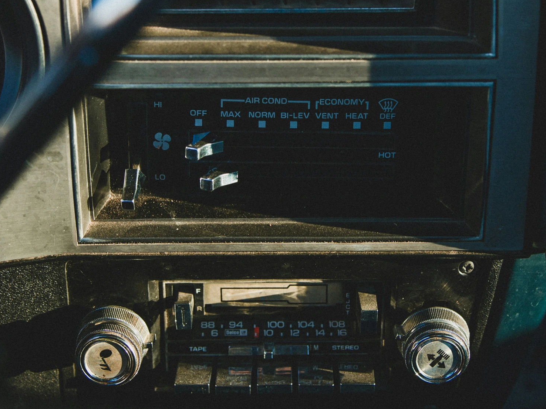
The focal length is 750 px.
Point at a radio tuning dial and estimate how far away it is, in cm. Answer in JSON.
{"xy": [435, 344], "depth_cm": 32.7}
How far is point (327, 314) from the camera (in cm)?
34.3
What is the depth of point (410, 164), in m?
0.335
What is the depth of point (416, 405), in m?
0.356
